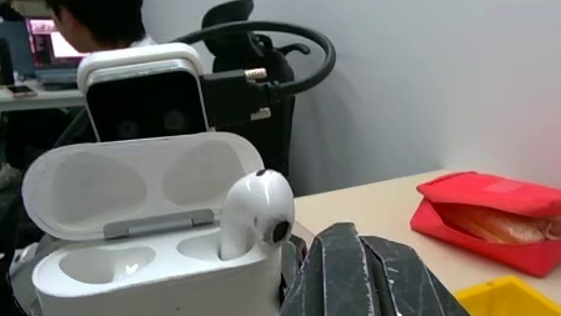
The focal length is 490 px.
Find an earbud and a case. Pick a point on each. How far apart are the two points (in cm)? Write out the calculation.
Earbud: pixel (258, 216), depth ≈ 11.7 cm
Case: pixel (141, 300), depth ≈ 11.7 cm
Offset across the image ≈ 3.4 cm
Depth offset = 11.7 - 11.7 = 0.0 cm
Straight-line distance = √(offset across the image² + depth offset²) = √(3.4² + 0.0²) = 3.4 cm
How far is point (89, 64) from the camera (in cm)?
18.2
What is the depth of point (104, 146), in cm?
14.7
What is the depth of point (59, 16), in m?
0.989
